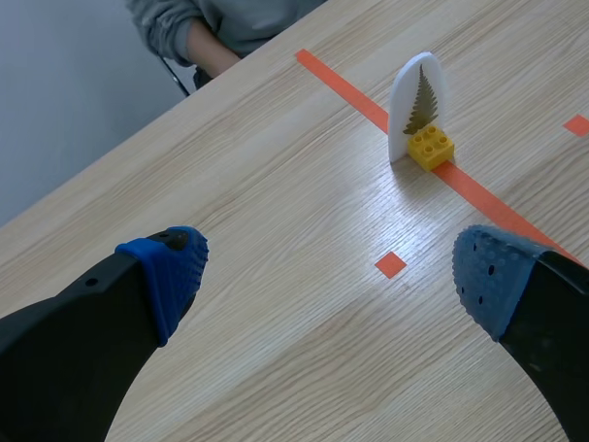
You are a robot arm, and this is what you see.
The scene depth at the spot at pixel (x=113, y=101) is 106.7 cm.
Seen from the camera, of the spot at pixel (x=64, y=412) and the spot at pixel (x=513, y=302) the further one is the spot at pixel (x=513, y=302).
Taking depth into account, the spot at pixel (x=113, y=101) and the spot at pixel (x=317, y=226) are 92.7 cm apart.
The range from the camera to the spot at pixel (x=36, y=386) is 6.6 cm.
